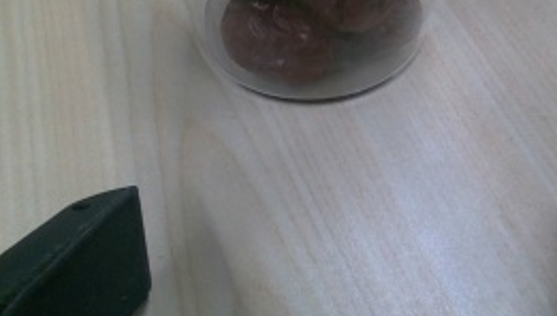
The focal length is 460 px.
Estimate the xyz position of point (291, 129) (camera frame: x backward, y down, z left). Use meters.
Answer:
(-0.114, -0.007, -0.003)

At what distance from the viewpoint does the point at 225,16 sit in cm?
10.9

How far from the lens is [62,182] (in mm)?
113

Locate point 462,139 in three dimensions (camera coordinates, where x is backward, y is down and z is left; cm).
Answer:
(-10.8, -0.4, -4.4)

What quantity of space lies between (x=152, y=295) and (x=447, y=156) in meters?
0.07

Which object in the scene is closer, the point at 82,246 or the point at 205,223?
the point at 82,246

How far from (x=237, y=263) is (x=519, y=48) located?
0.304ft

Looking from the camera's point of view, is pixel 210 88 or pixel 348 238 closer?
pixel 348 238

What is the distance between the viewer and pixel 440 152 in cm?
10.7

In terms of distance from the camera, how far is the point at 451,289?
0.09 meters

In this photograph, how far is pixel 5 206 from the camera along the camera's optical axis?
11.2cm

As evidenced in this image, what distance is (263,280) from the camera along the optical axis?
9.7 cm

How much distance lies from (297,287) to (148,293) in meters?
0.03

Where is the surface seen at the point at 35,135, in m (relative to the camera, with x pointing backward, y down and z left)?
(-0.121, -0.005, 0.059)

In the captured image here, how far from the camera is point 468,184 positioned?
0.10 metres

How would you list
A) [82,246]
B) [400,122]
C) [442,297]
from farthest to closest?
[400,122] → [442,297] → [82,246]

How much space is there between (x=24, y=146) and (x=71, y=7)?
4.6cm

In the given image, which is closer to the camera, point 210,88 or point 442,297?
point 442,297

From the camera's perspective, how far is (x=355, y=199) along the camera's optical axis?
0.339 ft

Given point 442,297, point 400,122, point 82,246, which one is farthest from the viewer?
point 400,122

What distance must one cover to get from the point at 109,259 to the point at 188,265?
0.03m

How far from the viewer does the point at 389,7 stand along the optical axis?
99 mm

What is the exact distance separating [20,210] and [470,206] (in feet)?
0.33
